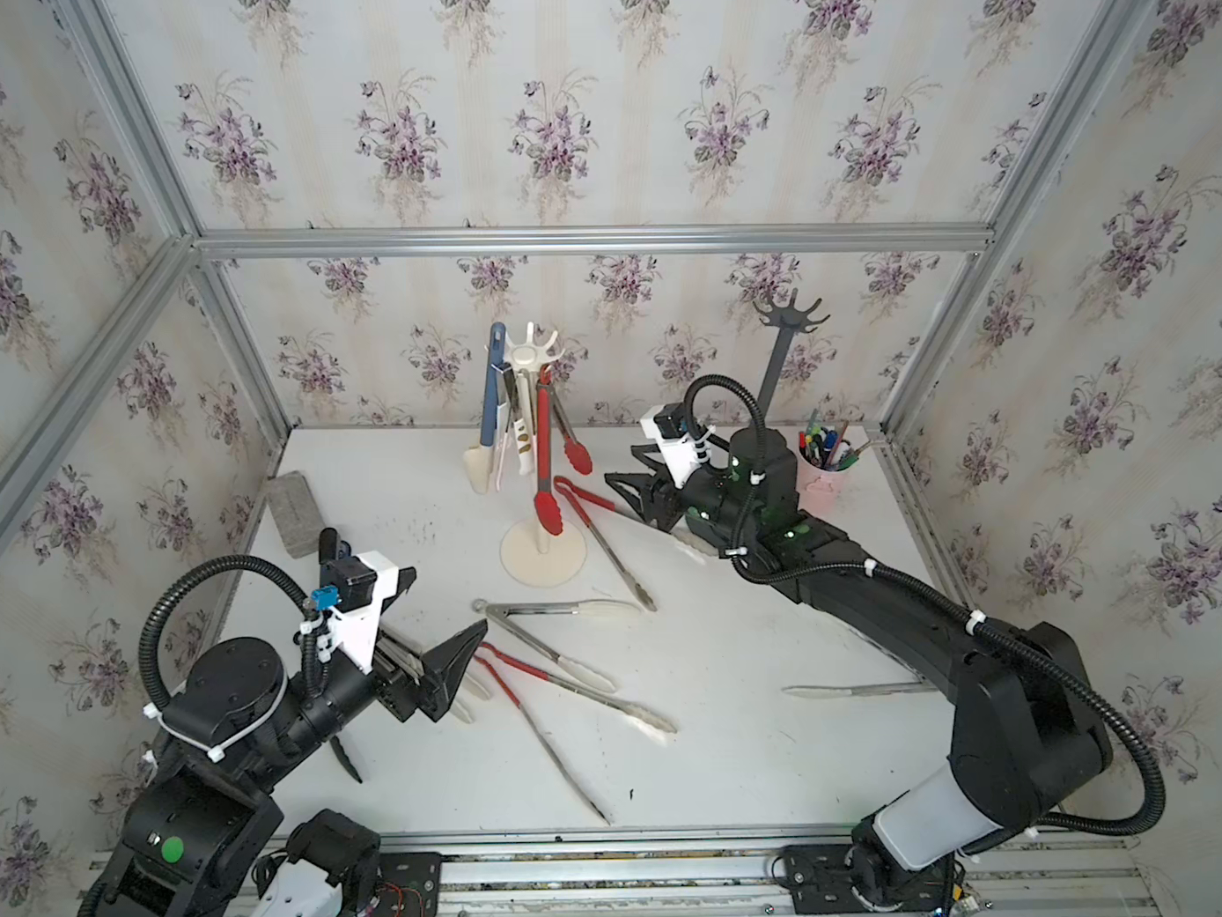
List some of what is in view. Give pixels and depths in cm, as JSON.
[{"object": "blue handled cream tongs", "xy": [477, 461], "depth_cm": 86.7}, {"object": "white utensil rack stand", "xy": [555, 559], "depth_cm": 104.3}, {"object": "red tipped steel tongs", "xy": [548, 406], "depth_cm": 76.4}, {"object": "black tipped steel tongs", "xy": [338, 746], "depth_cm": 82.6}, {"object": "grey stone block", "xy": [299, 521], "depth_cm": 105.1}]
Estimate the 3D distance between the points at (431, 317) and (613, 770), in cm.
76.9
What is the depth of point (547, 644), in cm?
94.6
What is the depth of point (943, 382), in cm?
115.2
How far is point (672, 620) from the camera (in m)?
0.978
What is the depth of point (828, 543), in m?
0.625
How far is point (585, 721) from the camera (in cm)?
88.2
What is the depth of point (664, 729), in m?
0.858
